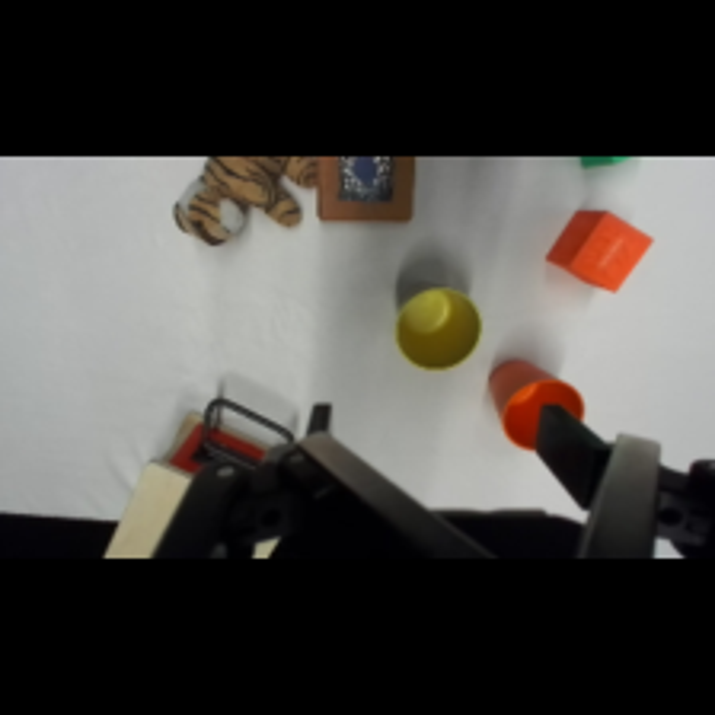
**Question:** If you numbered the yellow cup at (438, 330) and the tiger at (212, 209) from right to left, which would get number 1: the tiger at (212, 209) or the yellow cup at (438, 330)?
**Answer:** the yellow cup

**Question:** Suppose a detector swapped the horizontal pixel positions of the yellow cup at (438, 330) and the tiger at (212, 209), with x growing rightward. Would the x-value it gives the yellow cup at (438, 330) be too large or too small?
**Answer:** too small

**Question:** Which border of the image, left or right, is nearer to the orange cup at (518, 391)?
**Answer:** right

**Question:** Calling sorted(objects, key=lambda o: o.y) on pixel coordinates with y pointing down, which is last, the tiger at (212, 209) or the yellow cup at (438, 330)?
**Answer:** the yellow cup

